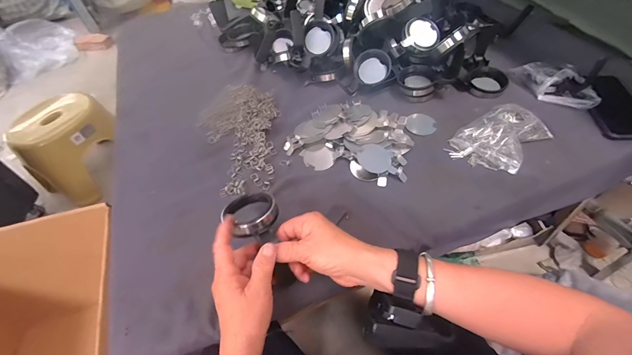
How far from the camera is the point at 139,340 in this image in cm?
37.8

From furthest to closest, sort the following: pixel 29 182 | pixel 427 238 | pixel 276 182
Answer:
pixel 29 182, pixel 276 182, pixel 427 238

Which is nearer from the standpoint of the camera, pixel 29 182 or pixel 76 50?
pixel 29 182

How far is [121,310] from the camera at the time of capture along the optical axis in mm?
403

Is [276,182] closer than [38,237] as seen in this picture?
Yes

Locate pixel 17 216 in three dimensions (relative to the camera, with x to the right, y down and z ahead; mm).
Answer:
(-957, 127, 1004)

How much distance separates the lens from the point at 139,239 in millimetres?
465

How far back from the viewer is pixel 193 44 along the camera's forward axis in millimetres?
805

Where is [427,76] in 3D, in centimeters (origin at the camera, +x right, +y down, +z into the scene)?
(21.2, -19.3, 59.6)

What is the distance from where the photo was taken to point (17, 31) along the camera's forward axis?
1890 millimetres

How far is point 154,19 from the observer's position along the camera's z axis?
90.7cm

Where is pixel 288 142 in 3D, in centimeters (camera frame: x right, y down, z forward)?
(-4.9, -6.3, 56.1)

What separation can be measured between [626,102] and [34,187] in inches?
65.21

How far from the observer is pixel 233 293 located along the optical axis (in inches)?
12.50

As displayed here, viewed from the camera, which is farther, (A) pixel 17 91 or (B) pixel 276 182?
(A) pixel 17 91

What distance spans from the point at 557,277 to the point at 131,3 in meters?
2.51

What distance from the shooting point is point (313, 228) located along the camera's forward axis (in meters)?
0.35

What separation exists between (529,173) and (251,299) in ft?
1.45

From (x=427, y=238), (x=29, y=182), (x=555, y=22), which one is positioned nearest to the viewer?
(x=427, y=238)

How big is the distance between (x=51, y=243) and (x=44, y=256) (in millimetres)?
39

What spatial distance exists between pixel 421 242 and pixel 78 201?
1228 mm

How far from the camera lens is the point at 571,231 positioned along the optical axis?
3.004 ft

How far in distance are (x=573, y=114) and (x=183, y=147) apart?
688 millimetres
